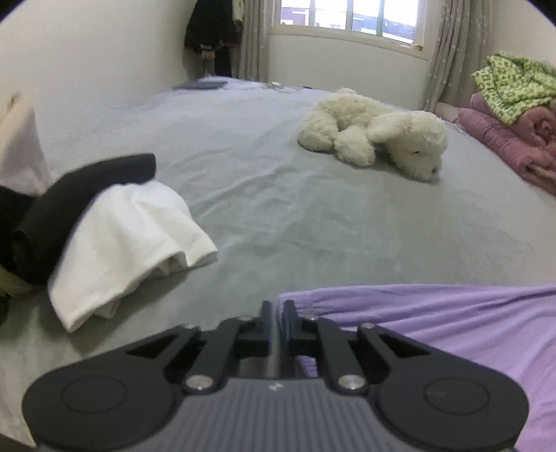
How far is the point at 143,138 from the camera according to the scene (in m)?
0.47

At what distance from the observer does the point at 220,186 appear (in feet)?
1.01

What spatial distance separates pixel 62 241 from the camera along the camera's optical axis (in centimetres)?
14.1

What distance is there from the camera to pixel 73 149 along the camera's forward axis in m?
0.45

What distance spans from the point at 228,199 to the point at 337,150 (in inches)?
8.57

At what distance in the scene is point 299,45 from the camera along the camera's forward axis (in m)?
1.82

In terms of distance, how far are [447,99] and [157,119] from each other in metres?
2.23

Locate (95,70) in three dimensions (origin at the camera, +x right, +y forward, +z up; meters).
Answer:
(-1.072, 1.007, 1.053)

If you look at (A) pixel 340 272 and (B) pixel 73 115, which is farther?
(B) pixel 73 115

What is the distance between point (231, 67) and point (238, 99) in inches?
64.76

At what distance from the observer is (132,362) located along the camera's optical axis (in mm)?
64

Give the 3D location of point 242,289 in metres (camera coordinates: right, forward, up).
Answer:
(-0.024, 0.191, -0.032)

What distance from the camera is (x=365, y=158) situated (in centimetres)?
37.3

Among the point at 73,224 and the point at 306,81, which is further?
the point at 306,81

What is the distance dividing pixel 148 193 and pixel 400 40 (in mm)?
2584

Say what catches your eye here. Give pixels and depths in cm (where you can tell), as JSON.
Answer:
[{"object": "folded white cloth", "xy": [132, 240], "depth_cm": 16.6}, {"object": "dark black garment", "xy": [70, 202], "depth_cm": 14.6}, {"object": "lilac long-sleeved cotton garment", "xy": [452, 334], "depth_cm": 15.3}, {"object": "grey-sheeted bed", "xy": [313, 216], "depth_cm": 27.1}, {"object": "fluffy white plush dog", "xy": [375, 136], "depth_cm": 36.8}, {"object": "rolled mauve quilt", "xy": [507, 139]}]

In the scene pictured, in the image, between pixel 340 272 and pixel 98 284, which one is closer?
pixel 98 284

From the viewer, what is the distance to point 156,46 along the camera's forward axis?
1.38m
